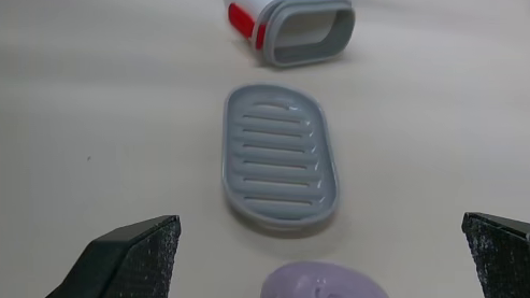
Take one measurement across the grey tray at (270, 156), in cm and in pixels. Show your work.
Physical size ~ 6.1 cm
Opposite edges: (223, 156), (332, 156)
Size in the image = 332 - 223 = 109 px
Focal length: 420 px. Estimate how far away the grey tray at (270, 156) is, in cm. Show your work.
Depth = focal length * physical size / size in the image = 420 * 6.1 / 109 = 23.5 cm
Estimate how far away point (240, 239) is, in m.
0.197
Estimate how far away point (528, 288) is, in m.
0.077
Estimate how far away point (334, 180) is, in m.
0.222
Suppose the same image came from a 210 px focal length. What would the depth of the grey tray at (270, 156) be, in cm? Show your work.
Depth = focal length * physical size / size in the image = 210 * 6.1 / 109 = 11.8 cm
